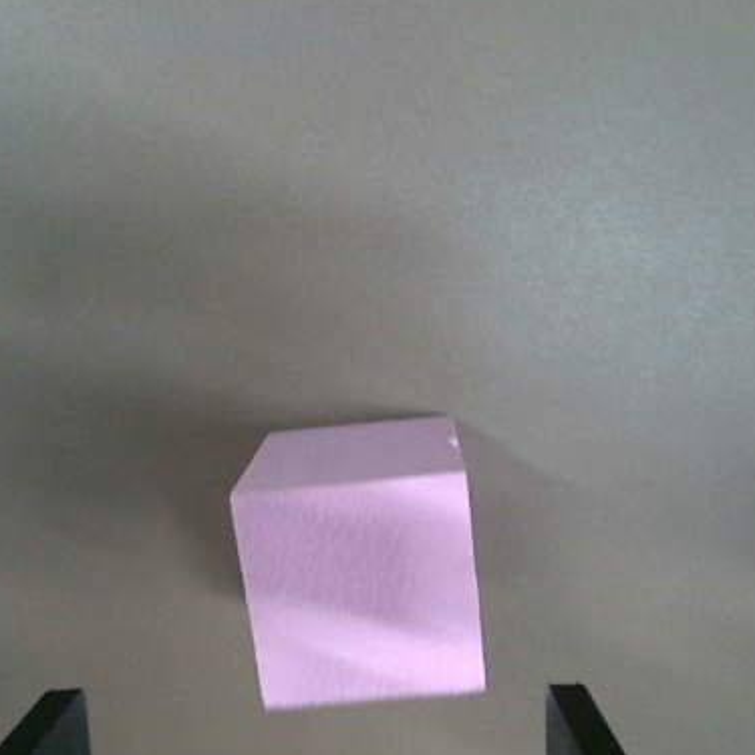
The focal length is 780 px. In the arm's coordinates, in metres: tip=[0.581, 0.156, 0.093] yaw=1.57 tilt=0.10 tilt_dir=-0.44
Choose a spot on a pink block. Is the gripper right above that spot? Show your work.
Pink block: pixel (355, 560)
Where the gripper would land: (331, 630)
Error right in the picture ≈ 0.006 m
Error up in the picture ≈ 0.019 m
Picture right, in the arm's axes = (cos(yaw), sin(yaw)) = (cos(1.57), sin(1.57)) = (0.001, 1.000)
Picture up, in the arm's axes = (-sin(yaw), cos(yaw)) = (-1.000, 0.001)
Move = error right × picture right + error up × picture up = 0.006 × (0.001, 1.000) + 0.019 × (-1.000, 0.001) = (-0.019, 0.006) m
New position = tip + move = (0.581, 0.156) + (-0.019, 0.006) = (0.562, 0.162) m
Distance to move = √((-0.019)² + 0.006²) = 0.01992 m
Lined up (within 0.02 m)? 0.01992 < 0.02, so yes
